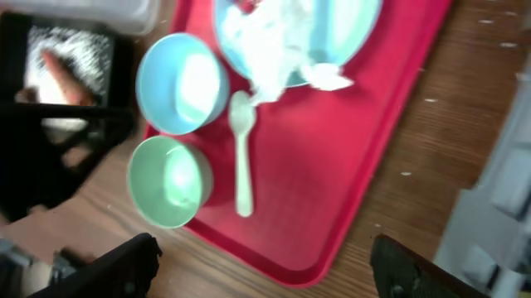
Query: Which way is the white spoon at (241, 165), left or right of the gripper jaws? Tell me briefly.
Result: Left!
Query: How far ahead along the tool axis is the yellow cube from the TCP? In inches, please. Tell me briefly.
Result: I don't see a yellow cube.
